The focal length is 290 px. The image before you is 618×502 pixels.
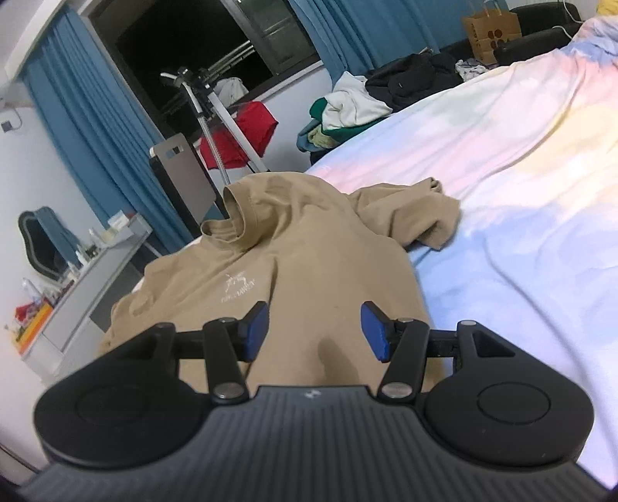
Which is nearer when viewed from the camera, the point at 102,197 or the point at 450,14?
the point at 450,14

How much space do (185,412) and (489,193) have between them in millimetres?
278

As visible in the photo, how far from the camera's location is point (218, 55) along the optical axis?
1666 mm

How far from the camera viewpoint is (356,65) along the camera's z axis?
4.619 ft

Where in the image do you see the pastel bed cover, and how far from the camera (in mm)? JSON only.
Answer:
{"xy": [520, 173], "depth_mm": 226}

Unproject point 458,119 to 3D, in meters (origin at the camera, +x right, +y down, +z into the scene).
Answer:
(0.218, -0.188, 0.368)

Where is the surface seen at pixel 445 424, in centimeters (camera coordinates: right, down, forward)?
(2.7, 3.9, 4.7)

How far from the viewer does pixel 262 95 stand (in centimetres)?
154.8

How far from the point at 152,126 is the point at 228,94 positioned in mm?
675

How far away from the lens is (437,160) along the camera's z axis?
0.323 metres

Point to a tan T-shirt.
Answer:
[309,270]

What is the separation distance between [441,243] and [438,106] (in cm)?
33.7

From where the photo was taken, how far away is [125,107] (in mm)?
1644

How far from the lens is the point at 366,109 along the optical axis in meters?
1.027

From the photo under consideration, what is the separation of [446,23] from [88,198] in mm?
3025

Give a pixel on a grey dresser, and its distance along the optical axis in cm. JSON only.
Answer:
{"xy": [97, 278], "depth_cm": 124.0}

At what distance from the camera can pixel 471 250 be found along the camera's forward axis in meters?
0.198

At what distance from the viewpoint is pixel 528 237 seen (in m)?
0.173

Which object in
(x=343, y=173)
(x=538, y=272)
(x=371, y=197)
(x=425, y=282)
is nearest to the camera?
(x=538, y=272)

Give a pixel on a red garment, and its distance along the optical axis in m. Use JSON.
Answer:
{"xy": [258, 127], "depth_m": 1.297}

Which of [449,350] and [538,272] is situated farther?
[538,272]
